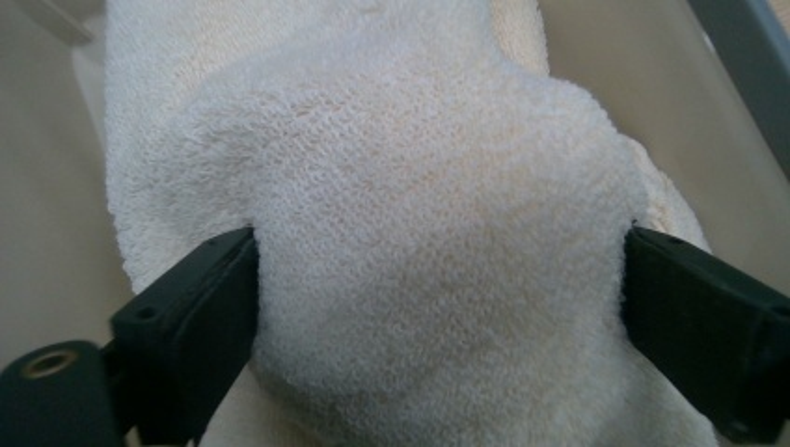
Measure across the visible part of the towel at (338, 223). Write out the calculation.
Physical size: about 15.4 cm
Edges: (114, 223), (697, 223)
Size in pixels = 697 - 114 = 583 px
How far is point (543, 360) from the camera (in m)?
0.08
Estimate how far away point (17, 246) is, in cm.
10.9
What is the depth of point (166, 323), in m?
0.06
